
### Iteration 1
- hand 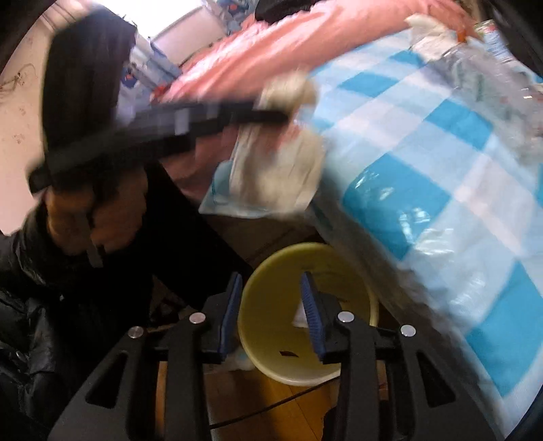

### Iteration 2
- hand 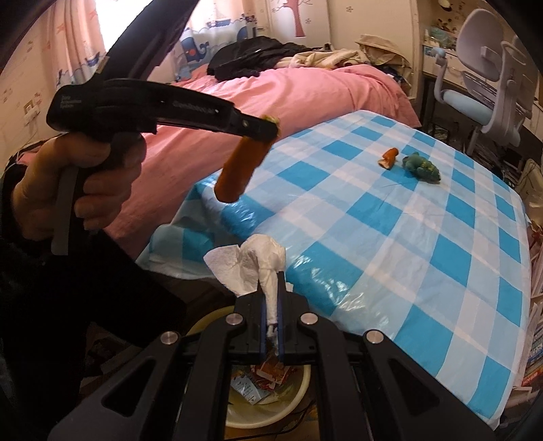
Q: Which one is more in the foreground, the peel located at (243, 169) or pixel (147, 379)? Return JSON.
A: {"estimate": "pixel (147, 379)"}
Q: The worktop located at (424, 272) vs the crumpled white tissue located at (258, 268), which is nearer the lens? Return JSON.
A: {"estimate": "crumpled white tissue"}
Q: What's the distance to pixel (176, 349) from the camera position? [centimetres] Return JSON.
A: {"estimate_cm": 5.9}
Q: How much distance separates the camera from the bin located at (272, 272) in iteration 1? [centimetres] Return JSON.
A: {"estimate_cm": 33.0}
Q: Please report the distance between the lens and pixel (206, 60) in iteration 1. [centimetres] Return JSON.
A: {"estimate_cm": 81.5}
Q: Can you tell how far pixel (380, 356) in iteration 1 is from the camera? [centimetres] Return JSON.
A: {"estimate_cm": 6.4}
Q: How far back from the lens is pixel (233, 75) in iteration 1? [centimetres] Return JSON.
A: {"estimate_cm": 24.9}
